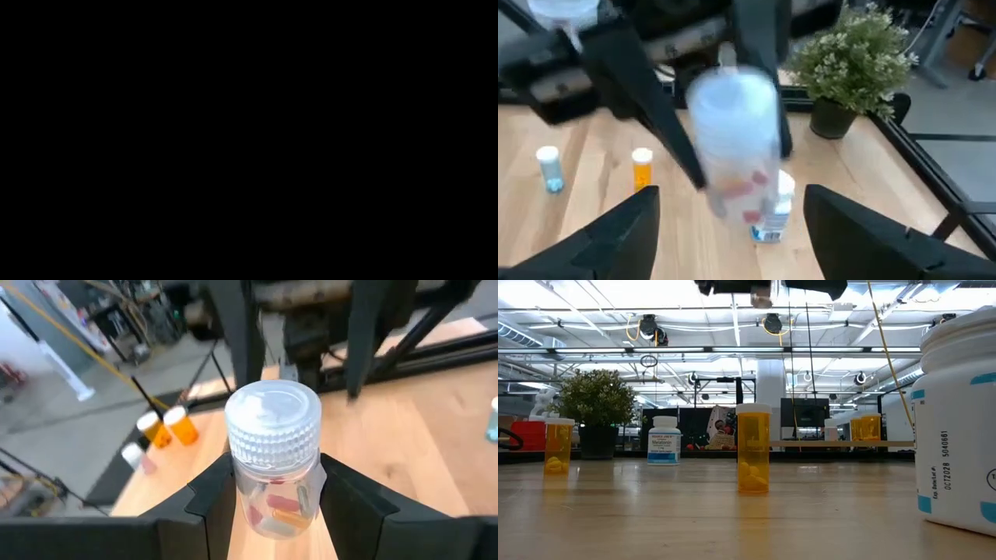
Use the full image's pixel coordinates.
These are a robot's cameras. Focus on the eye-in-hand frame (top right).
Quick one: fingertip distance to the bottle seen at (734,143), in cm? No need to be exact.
2 cm
